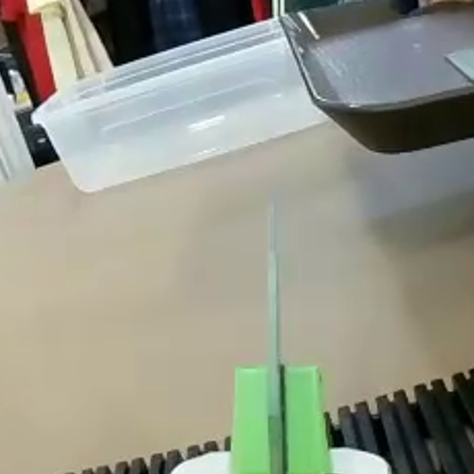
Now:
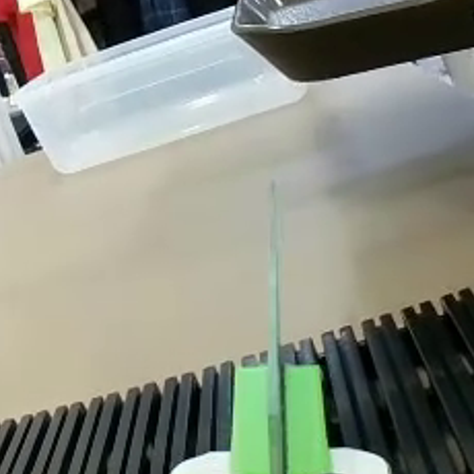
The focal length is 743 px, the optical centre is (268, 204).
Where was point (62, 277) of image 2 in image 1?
[98, 310]
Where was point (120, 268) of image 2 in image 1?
[157, 305]
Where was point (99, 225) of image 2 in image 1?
[129, 254]
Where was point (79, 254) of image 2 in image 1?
[112, 286]
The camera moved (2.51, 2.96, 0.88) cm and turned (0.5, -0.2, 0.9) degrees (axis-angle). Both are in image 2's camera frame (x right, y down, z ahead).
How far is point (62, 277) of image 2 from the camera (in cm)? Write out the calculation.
Match in image 1: (98, 310)
Lens distortion: too large to triangulate
Depth ≈ 48.5 cm
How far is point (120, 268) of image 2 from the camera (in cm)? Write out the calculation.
Match in image 1: (157, 305)
Lens distortion: small
With the camera's turn undone = (157, 305) rotated by (-0.5, 0.2, -0.9) degrees = (161, 313)
Shift in y = 313 - 268 = 45 px
Pixels from centre = 313 - 204 = 109 px
Depth = (focal length · move down - pixels from centre · move ahead) / shift = (743 · 2.96 - 109 · 0.88) / 45 = (2199.28 - 95.92) / 45 = 2103.36 / 45 = 46.7 cm
